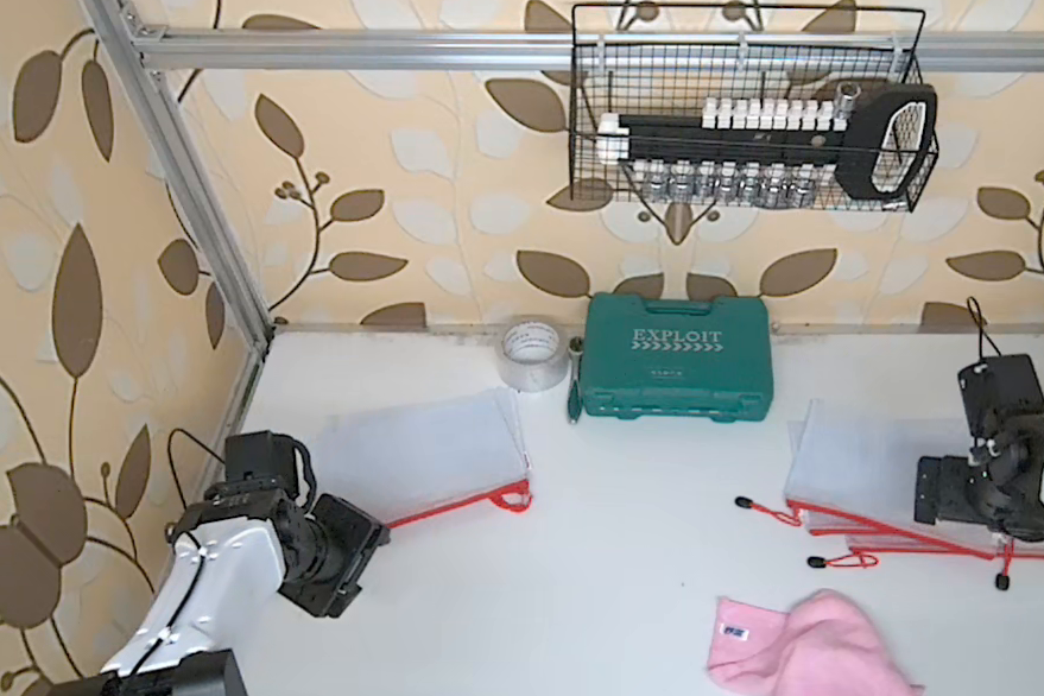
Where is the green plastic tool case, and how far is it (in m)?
(708, 359), 1.149 m
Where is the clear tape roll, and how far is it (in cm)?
(533, 355), 119.2 cm
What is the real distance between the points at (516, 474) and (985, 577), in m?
0.554
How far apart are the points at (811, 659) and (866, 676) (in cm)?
5.8
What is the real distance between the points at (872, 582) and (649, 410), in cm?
33.8
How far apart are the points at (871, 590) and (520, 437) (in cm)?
45.9
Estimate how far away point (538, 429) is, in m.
1.119
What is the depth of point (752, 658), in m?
0.925
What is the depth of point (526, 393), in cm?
115.9
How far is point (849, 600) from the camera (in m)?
0.967
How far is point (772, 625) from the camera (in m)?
0.946
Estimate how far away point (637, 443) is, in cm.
111.3
